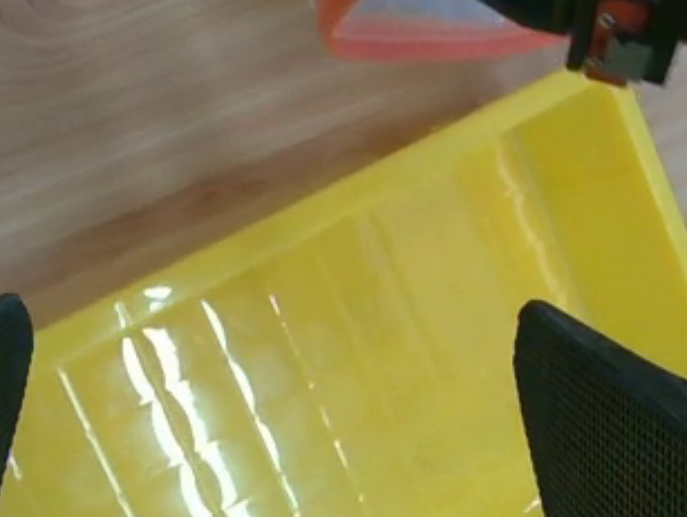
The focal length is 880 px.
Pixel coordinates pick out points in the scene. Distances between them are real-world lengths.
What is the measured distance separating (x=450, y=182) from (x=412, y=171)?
84 mm

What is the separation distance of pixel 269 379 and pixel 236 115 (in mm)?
103

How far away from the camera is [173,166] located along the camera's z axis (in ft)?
1.062

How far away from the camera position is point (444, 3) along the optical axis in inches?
7.50

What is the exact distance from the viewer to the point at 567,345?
0.129 m

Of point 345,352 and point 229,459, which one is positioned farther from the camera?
point 345,352

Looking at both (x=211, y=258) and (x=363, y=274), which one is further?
(x=363, y=274)

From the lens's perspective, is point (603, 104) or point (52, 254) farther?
point (603, 104)

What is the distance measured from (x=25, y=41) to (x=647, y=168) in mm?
246

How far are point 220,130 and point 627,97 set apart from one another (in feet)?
0.535

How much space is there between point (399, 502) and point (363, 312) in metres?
0.079

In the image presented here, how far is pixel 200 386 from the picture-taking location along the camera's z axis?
323 mm

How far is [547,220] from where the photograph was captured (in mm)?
406

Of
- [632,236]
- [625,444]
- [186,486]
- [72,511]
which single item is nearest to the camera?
[625,444]

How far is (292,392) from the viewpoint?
34.2 centimetres

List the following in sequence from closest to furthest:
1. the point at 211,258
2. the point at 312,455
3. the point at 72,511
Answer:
the point at 211,258, the point at 72,511, the point at 312,455

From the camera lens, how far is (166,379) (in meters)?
0.317

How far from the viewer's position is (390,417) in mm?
364

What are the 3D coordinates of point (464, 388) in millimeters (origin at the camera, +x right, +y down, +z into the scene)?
(51, 55, 383)

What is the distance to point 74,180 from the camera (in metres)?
0.305

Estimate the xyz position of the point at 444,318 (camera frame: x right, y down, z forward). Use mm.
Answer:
(42, 25, 380)

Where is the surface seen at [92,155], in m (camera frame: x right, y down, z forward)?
(-0.091, -0.037, 0.309)

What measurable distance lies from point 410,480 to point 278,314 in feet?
0.298
